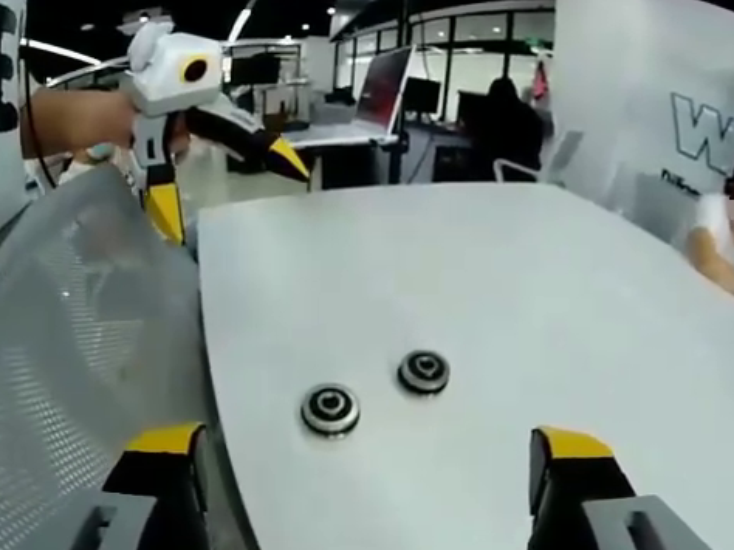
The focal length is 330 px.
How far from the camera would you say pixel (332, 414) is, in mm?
216

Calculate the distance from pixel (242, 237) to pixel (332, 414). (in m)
0.345

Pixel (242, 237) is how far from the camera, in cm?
47.6

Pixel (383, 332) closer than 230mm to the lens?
Nope

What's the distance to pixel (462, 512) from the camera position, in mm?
169

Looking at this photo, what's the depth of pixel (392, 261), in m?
0.449

